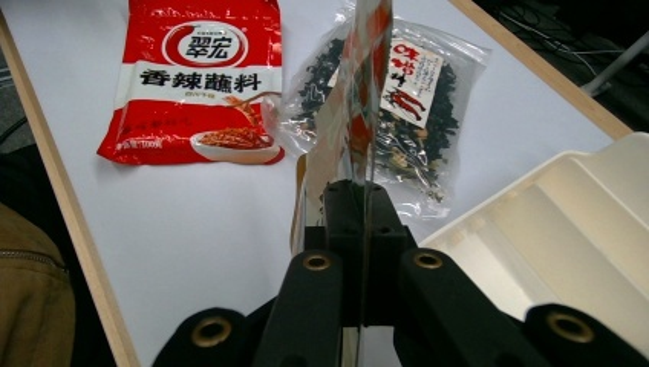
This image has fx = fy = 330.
range to the spot at pixel 305,272	2.6 inches.
measured depth of the spot at pixel 291,276	2.6 inches.
viewer distance to the spot at pixel 104,283	9.0 inches.
